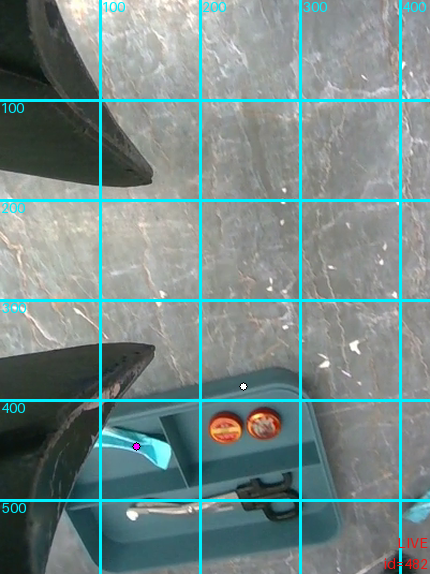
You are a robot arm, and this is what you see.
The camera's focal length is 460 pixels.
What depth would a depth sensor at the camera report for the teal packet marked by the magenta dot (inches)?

~14 in.

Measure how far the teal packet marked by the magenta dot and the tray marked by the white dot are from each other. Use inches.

~4 in.

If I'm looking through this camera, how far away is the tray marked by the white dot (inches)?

~13 in.

